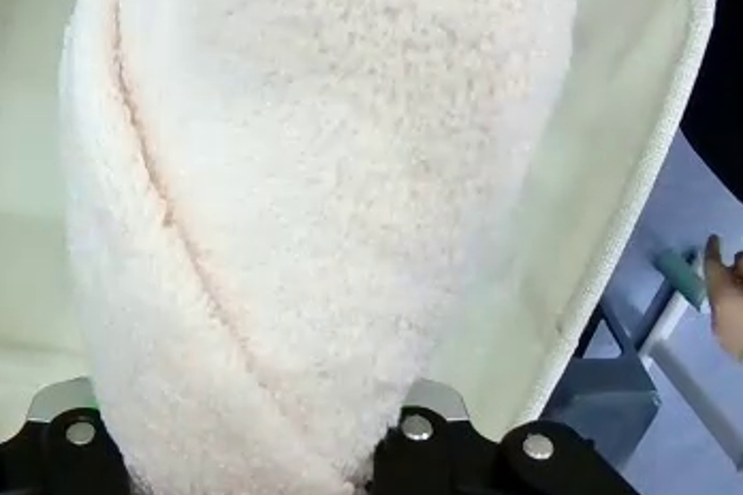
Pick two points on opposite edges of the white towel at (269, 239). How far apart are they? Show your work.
Actual size ~ 5.7 cm
Endpoints: (65, 157), (449, 313)
Apparent size = sqrt((449 - 65)**2 + (313 - 157)**2) = 414 px
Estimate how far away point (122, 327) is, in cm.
9.9
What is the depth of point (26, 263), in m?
0.327
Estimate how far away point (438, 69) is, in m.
0.094
